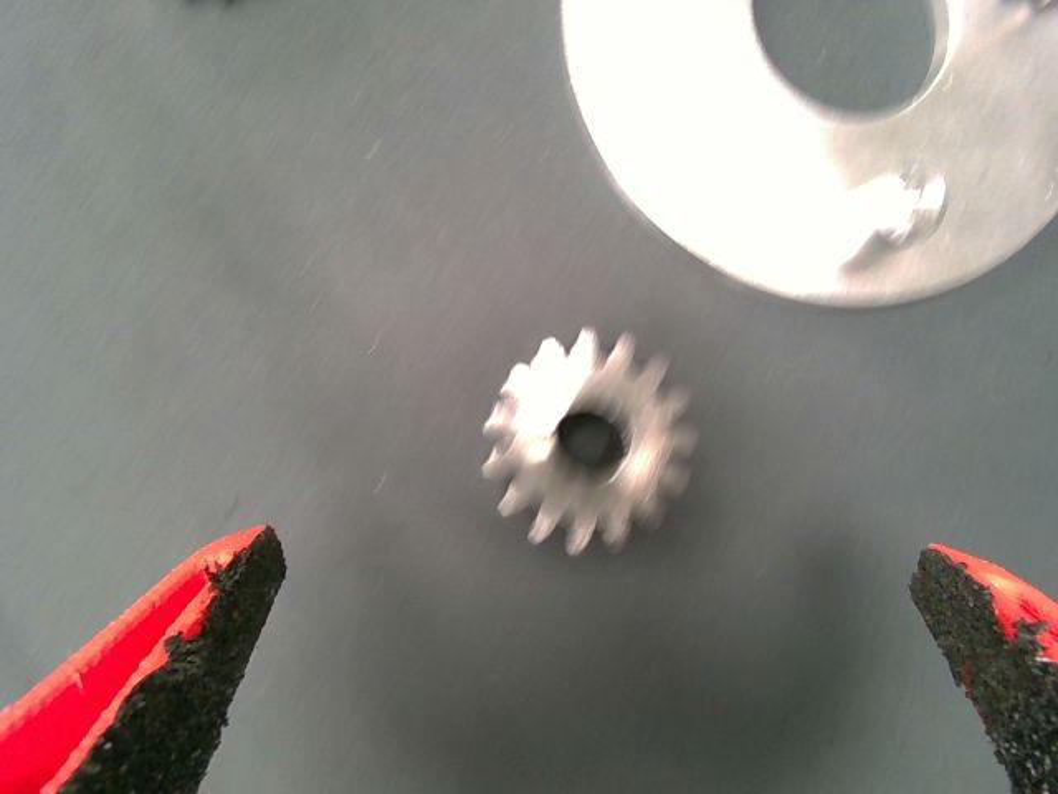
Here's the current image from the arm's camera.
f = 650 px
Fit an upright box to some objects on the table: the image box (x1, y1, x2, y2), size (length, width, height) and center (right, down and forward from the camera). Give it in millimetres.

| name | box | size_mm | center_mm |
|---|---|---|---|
| small metal gear | [483, 329, 698, 554] | [41, 38, 25] | [11, 9, 135] |

